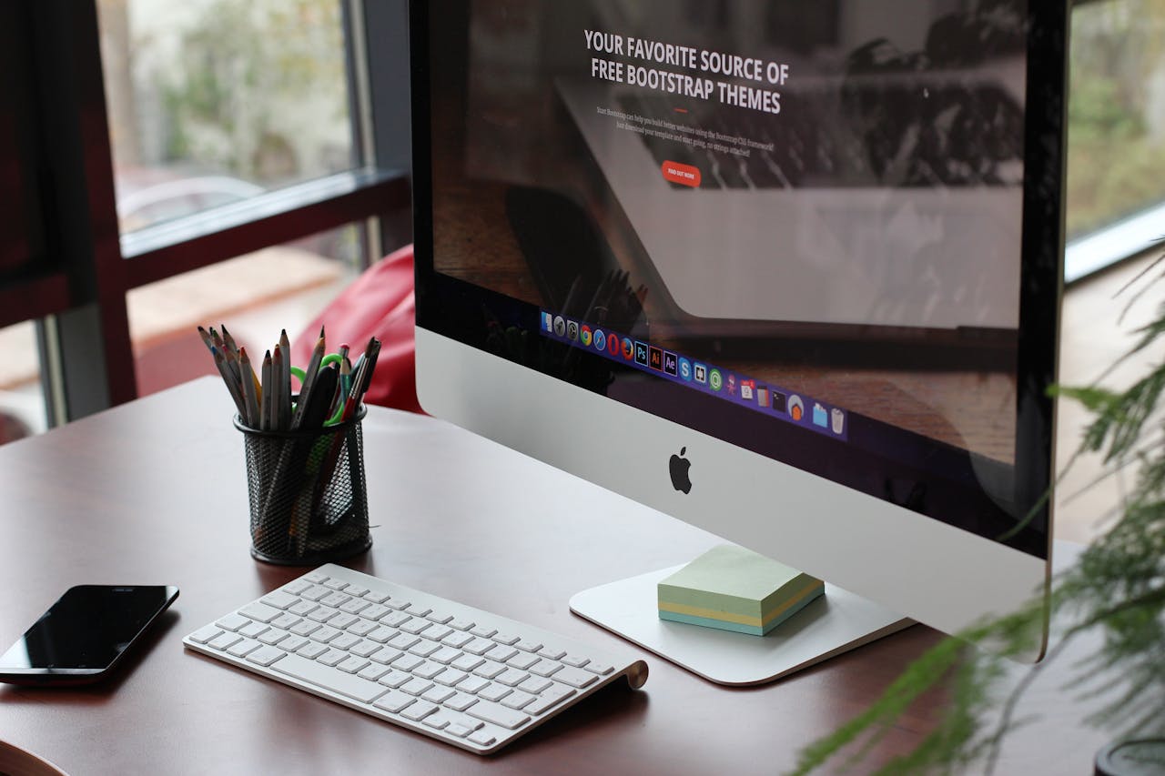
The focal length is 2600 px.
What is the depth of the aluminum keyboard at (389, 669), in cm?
173.2
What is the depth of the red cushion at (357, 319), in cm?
267.2
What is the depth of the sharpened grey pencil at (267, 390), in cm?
188.1
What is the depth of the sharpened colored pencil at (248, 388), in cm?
188.8
